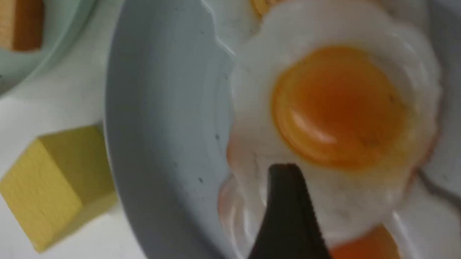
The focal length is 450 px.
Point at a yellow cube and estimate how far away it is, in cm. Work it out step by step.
Position in the image: (56, 189)
Edges: (35, 140), (87, 221)
Apparent size = √((87 − 35)² + (221 − 140)²) = 96 px
Actual size ≈ 4.2 cm
Depth = focal length × actual size / apparent size = 450 × 4.2 / 96 = 19.7 cm
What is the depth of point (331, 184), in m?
0.152
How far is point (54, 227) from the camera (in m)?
0.185
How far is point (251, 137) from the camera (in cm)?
16.2
